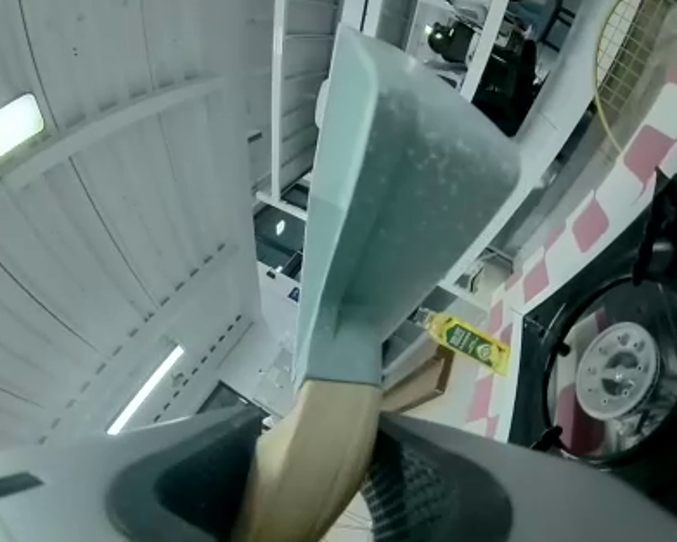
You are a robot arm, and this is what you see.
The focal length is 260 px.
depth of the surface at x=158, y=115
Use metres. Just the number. 1.570
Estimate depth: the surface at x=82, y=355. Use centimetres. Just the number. 164.8
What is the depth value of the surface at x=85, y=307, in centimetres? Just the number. 158.0
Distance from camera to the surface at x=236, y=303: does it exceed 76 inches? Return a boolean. true
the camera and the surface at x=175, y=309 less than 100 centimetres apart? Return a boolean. false
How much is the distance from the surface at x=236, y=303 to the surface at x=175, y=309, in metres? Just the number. 1.662
